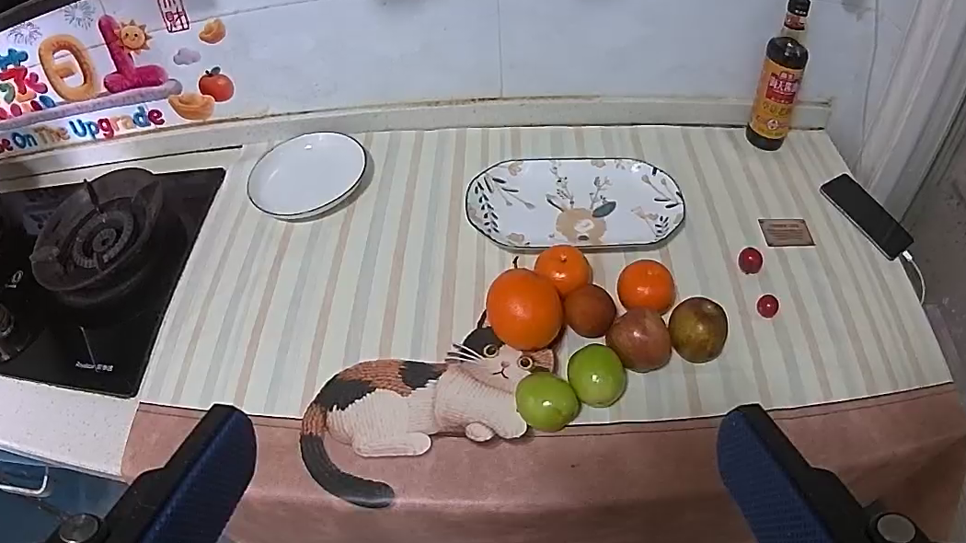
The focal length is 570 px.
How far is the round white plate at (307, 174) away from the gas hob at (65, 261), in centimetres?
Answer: About 41cm, straight-line.
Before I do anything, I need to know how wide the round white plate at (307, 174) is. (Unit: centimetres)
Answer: It measures about 18cm.
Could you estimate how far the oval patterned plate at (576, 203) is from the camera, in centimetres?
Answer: It's about 72cm away.
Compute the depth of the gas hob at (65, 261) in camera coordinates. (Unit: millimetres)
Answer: Roughly 683mm.
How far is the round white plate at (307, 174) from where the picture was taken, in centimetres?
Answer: The round white plate at (307, 174) sits about 79cm away.
